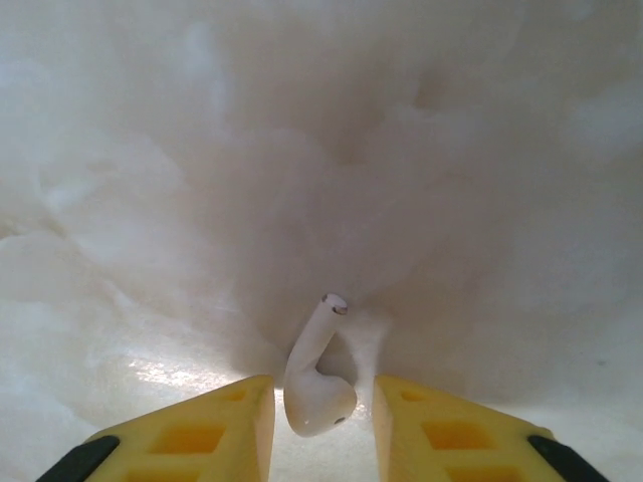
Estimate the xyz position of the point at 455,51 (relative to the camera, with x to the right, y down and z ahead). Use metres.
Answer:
(0.025, -0.036, 0.073)

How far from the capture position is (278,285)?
91mm

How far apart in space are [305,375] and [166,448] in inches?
1.34

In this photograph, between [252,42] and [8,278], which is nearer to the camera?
[252,42]

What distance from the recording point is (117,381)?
10.4 cm

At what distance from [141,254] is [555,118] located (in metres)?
0.092

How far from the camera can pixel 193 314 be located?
0.095 m

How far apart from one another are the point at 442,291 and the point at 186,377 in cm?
6.7

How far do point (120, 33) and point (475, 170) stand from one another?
3.00 inches

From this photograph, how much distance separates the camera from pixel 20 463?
11.7 centimetres

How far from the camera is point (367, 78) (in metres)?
0.076

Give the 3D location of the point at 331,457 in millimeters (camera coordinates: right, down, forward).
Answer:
(2, 56, 104)

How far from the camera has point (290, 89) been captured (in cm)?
7.8

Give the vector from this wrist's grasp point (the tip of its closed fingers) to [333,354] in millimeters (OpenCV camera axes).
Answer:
(2, -9, 1)

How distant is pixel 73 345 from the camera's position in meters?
0.102

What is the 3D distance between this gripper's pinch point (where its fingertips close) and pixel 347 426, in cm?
1.4

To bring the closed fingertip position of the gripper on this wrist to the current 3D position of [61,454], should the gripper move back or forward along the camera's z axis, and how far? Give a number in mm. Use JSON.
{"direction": "forward", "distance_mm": 21}

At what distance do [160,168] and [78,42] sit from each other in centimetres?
2.9

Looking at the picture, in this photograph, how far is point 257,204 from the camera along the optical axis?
0.281ft

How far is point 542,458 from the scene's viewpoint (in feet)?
0.189

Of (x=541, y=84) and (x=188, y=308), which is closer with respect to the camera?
(x=541, y=84)

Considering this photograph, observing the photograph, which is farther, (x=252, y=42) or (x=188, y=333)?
(x=188, y=333)

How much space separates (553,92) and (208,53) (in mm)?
67

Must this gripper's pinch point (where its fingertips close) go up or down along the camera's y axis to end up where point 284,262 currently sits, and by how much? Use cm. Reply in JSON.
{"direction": "up", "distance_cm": 3.1}

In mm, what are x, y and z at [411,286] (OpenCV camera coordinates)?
(20, 9, 87)
